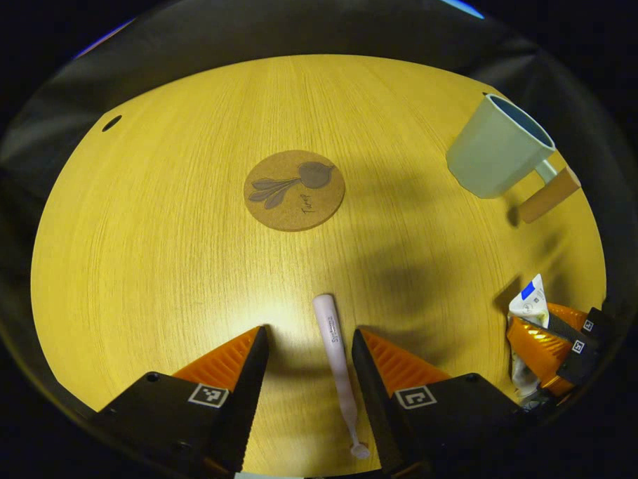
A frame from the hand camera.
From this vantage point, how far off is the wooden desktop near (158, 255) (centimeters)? 17.6 cm.
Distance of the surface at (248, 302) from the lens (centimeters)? 16.0 cm.
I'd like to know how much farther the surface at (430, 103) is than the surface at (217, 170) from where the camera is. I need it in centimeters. 4.0 cm.
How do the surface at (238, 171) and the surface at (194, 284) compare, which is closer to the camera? The surface at (194, 284).
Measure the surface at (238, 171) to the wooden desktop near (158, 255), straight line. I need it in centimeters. 12.5 cm.
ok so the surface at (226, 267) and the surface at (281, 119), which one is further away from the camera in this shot The surface at (281, 119).
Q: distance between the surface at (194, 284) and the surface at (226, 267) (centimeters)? 3.5 cm.
